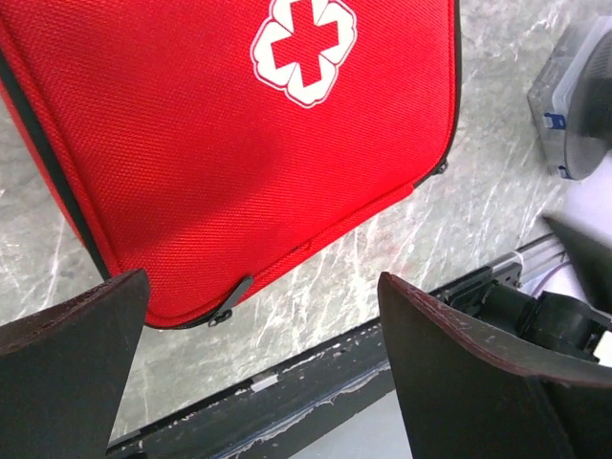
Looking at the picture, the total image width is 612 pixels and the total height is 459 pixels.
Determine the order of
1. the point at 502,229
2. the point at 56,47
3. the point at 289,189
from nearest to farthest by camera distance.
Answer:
the point at 56,47
the point at 289,189
the point at 502,229

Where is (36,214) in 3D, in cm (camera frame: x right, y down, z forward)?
(-15.7, -0.9, 22.8)

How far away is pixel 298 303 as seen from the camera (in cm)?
39.1

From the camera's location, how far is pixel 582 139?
58.7 cm

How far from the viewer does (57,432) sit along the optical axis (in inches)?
3.40

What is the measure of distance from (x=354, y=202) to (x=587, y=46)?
46.9 centimetres

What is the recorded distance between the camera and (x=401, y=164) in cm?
28.1

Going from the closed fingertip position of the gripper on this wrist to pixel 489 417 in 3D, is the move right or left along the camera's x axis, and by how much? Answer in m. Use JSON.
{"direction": "right", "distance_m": 0.048}

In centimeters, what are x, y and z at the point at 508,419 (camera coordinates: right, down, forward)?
(3.2, 3.0, 6.8)

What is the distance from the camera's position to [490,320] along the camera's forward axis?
23.61 inches

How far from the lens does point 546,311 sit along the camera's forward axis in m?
0.545

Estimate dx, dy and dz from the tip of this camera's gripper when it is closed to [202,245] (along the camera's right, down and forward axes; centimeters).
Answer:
(-3.4, -1.1, 4.7)

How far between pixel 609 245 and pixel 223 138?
223 millimetres

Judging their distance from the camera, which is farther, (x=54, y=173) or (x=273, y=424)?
(x=273, y=424)

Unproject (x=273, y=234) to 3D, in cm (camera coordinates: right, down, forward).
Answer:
(-1.8, 0.3, 22.6)

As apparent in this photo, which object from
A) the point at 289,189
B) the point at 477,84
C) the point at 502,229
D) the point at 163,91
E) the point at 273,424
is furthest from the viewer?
the point at 502,229

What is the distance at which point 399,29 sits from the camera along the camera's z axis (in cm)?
23.6

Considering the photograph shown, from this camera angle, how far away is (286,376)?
1.336 feet

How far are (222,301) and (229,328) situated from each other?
138mm

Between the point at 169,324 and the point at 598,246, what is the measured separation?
24.0cm

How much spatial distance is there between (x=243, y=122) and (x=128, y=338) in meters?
0.109

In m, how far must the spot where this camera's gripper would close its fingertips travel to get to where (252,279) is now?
0.076

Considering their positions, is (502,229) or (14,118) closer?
(14,118)

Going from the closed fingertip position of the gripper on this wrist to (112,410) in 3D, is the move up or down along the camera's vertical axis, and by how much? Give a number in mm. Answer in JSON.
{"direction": "down", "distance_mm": 35}

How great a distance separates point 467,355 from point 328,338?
14.34 inches

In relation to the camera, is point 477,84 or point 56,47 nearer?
point 56,47

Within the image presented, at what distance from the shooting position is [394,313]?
13.1 centimetres
